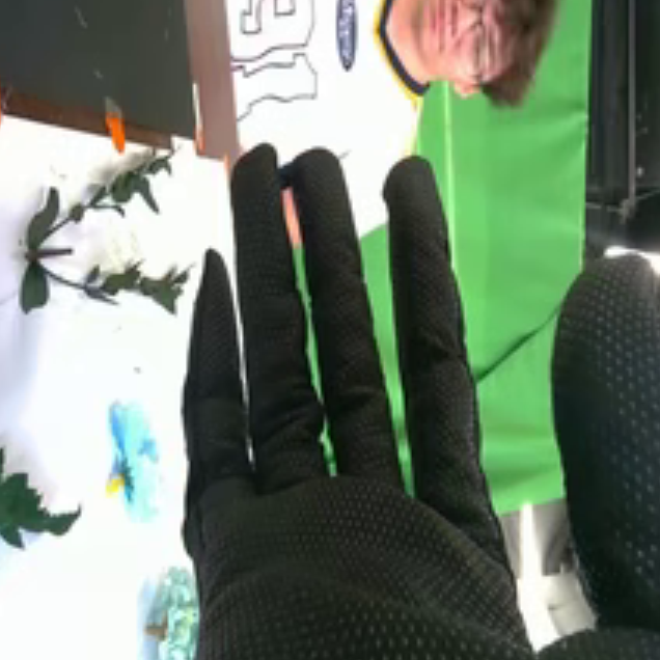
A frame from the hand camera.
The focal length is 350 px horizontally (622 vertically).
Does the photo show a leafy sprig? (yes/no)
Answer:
yes
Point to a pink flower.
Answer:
I can't spot any pink flower.
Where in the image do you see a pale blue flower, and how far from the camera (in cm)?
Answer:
[135, 459], 21.6 centimeters
